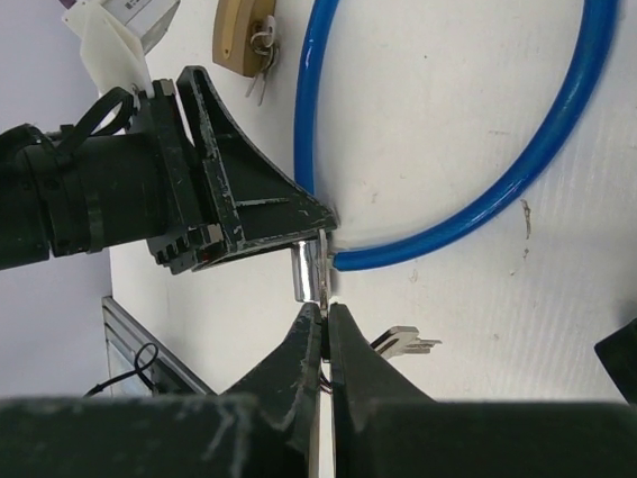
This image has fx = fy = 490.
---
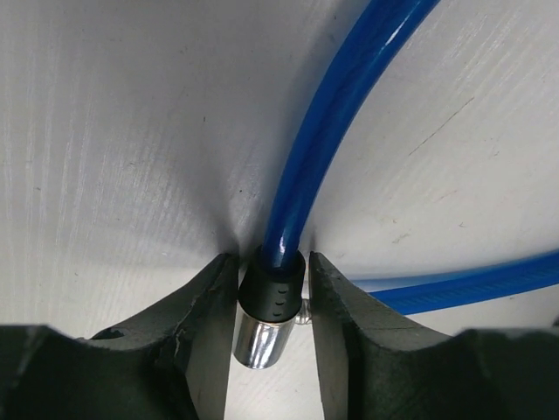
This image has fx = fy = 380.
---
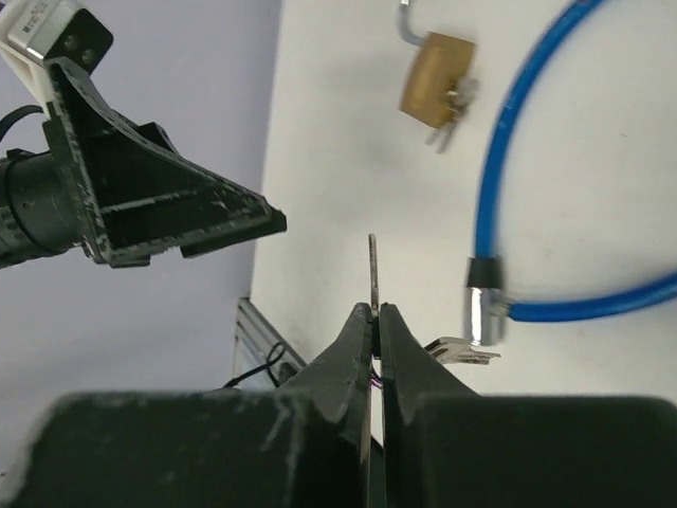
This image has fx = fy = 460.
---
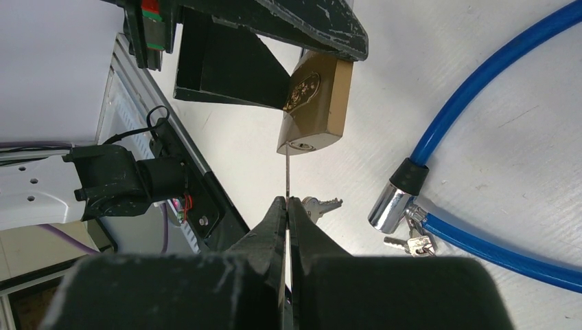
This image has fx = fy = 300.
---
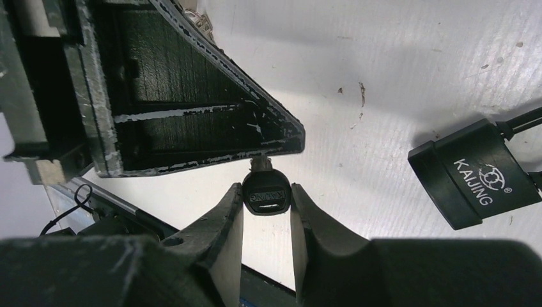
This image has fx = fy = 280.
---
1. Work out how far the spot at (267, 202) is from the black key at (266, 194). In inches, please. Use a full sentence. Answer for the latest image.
distance from the spot at (267, 202) to the black key at (266, 194) is roughly 0.2 inches
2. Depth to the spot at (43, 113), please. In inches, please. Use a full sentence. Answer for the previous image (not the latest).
The range from the camera to the spot at (43, 113) is 23.0 inches.
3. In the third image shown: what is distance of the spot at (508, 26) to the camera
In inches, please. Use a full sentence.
From where the picture was taken, the spot at (508, 26) is about 12.1 inches away.
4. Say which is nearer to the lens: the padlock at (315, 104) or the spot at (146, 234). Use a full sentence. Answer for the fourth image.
Comparing how far the padlock at (315, 104) and the spot at (146, 234) are from the camera, the nearer is the padlock at (315, 104).
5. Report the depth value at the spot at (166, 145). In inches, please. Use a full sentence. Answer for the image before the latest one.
The distance from the camera to the spot at (166, 145) comes out to 18.1 inches.
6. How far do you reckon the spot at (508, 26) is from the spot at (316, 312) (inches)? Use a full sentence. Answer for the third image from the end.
The 3D distance between the spot at (508, 26) and the spot at (316, 312) comes to 14.7 inches.
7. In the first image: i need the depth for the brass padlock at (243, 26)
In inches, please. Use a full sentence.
The photo places the brass padlock at (243, 26) at a depth of 13.2 inches.
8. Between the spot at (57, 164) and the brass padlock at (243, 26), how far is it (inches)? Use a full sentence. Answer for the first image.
The distance separating the brass padlock at (243, 26) and the spot at (57, 164) is roughly 7.0 inches.
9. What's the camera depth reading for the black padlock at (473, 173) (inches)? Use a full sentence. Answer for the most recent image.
Along the camera's viewing axis, the black padlock at (473, 173) is 6.1 inches out.
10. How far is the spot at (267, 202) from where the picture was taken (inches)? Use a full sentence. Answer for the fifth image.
From the lens, the spot at (267, 202) is about 5.2 inches away.
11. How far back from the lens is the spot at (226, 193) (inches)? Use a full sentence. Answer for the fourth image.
Looking through the camera, the spot at (226, 193) is about 15.8 inches away.
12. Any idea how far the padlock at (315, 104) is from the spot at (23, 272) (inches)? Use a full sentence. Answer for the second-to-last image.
The Euclidean distance from the padlock at (315, 104) to the spot at (23, 272) measures 109.4 inches.
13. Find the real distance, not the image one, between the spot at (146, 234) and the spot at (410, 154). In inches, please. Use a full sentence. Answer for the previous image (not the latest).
The spot at (146, 234) and the spot at (410, 154) sit about 20.6 inches from each other.
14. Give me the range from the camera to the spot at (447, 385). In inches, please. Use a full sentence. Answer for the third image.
The distance between the lens and the spot at (447, 385) is 3.1 inches.
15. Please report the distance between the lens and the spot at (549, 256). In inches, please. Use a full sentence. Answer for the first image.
Along the camera's viewing axis, the spot at (549, 256) is 8.1 inches out.
